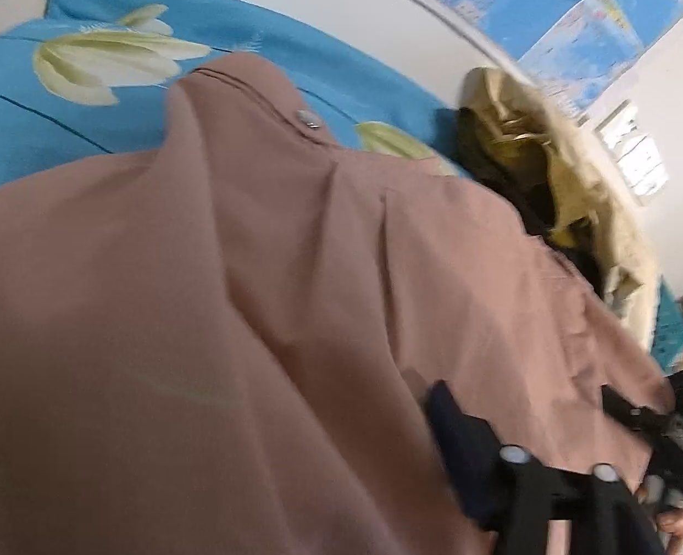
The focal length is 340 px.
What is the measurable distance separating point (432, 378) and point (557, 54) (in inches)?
18.20

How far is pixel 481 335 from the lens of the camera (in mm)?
131

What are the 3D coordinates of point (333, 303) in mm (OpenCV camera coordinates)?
(-3, 8, 109)

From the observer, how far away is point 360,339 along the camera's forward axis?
10.3 cm

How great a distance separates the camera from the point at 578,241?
33.8 centimetres

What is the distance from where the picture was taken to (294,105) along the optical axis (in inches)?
6.06

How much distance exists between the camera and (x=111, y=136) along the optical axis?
0.146m

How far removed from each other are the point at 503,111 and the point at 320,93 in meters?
0.224

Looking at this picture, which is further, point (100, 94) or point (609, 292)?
point (609, 292)

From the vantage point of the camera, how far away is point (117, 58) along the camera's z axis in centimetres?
18.6

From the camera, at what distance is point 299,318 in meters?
0.105

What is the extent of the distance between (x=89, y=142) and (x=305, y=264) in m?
0.146

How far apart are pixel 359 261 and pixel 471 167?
1.013 ft

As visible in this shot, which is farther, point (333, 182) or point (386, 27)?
point (386, 27)

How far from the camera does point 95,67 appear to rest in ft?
0.554

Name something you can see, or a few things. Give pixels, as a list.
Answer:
- large dusty-pink garment (209,321)

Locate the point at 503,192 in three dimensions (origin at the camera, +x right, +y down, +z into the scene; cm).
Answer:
(17.8, -9.6, 33.3)

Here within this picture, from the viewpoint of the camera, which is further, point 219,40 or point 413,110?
point 413,110
